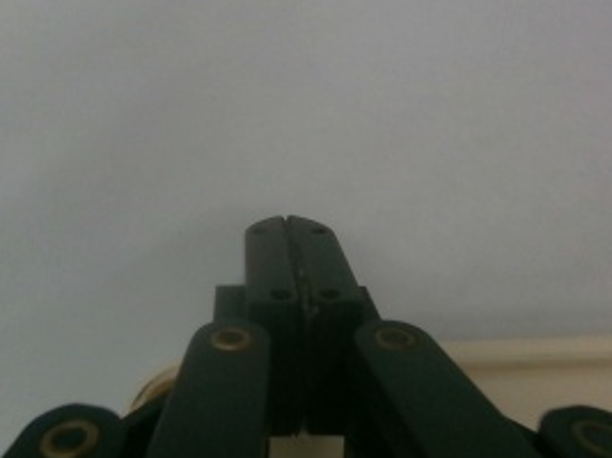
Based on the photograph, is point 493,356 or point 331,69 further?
point 331,69

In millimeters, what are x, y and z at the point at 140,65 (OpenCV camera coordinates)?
(-44, -44, 128)

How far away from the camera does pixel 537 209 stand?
12.6 cm

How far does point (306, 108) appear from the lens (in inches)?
5.04

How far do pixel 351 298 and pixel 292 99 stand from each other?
6.8 cm

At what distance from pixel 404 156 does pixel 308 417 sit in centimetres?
7.1

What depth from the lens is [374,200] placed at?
0.402 feet

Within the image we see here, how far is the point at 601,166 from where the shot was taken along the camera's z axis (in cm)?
13.0

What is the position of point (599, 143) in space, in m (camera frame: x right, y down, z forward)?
(0.071, -0.021, 0.132)

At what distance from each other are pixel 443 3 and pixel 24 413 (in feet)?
0.481

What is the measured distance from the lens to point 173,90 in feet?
0.415

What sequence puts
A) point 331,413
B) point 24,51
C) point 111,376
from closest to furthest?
point 331,413 → point 111,376 → point 24,51

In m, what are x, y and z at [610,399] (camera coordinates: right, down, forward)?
(0.053, 0.030, 0.096)

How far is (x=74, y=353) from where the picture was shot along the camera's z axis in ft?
0.349

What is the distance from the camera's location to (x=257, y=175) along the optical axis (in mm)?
122

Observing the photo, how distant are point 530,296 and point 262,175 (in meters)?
0.067

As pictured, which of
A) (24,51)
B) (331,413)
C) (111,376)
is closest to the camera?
(331,413)

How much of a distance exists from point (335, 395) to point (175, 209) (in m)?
0.062

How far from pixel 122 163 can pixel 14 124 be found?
0.032 m

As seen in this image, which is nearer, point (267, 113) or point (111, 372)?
point (111, 372)

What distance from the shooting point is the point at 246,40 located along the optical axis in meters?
0.132

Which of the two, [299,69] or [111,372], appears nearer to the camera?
[111,372]

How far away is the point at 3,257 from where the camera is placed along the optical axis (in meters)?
0.111
